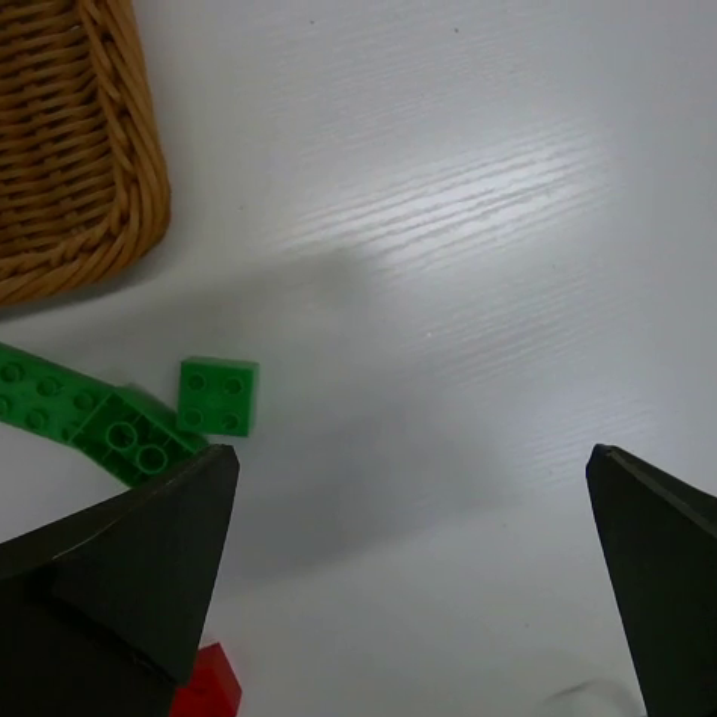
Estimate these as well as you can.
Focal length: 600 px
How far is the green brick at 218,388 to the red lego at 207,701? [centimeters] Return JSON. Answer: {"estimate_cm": 15.4}
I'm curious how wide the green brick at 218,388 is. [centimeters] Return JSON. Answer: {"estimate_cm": 3.2}
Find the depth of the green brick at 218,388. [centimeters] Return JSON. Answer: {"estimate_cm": 25.9}
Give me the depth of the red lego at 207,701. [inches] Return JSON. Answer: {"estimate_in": 11.1}
